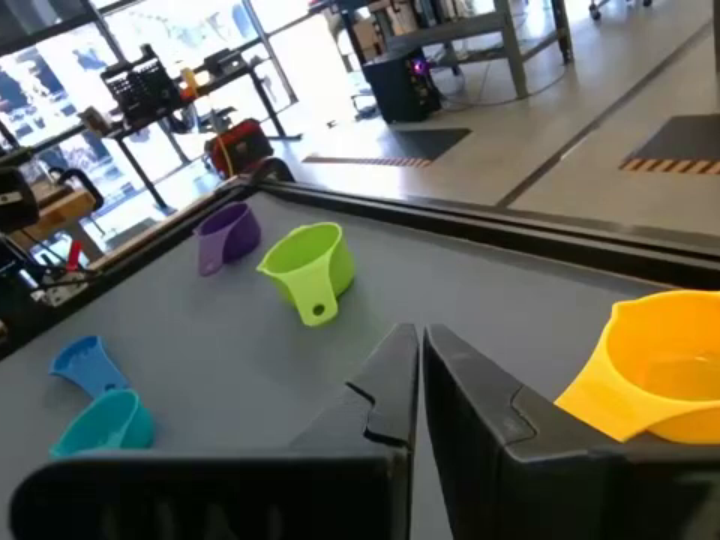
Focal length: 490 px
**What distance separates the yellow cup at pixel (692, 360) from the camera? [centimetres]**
Depth: 23.8 centimetres.

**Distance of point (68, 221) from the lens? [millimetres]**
1673 millimetres.

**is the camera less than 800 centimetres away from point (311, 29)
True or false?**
True

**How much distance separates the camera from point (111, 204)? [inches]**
Around 163.6 inches.

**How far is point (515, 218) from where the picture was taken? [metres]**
The camera is 0.410 metres from point (515, 218).

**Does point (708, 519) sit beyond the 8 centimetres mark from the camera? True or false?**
False

